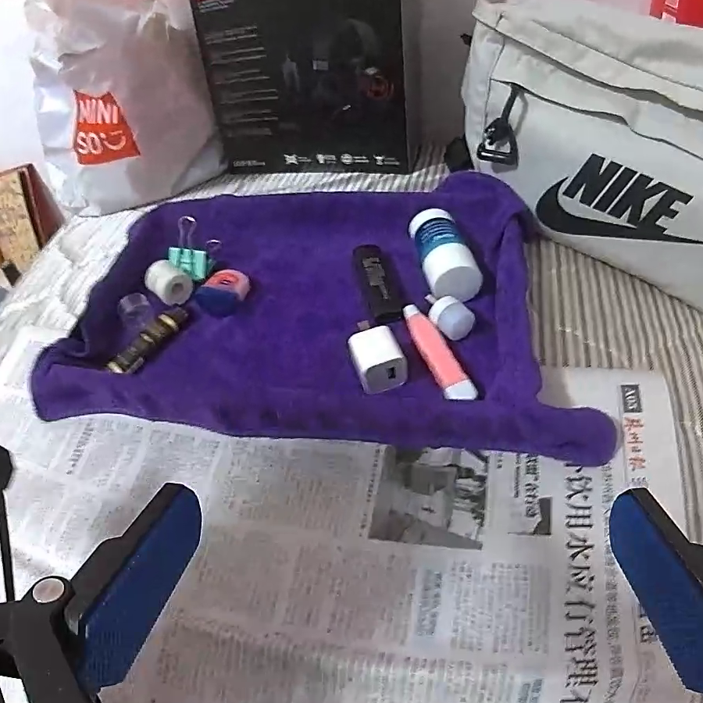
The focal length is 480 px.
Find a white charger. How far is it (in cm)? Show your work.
Position in the image: (377, 359)
Edges: (354, 368), (401, 350)
Apparent size = sqrt((401 - 354)**2 + (368 - 350)**2) = 50 px
True size ~ 2.9 cm
Distance from the camera = focal length * true size / apparent size = 480 * 2.9 / 50 = 27.8 cm
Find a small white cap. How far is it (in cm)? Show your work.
Position in the image: (449, 317)
Edges: (431, 297), (468, 334)
Apparent size = sqrt((468 - 431)**2 + (334 - 297)**2) = 52 px
True size ~ 3.4 cm
Distance from the camera = focal length * true size / apparent size = 480 * 3.4 / 52 = 31.4 cm
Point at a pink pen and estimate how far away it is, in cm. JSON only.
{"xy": [440, 355], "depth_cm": 29.7}
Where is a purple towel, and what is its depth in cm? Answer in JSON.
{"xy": [280, 397], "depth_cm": 25.9}
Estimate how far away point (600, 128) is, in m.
0.305
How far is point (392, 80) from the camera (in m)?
0.400
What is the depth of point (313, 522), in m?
0.247
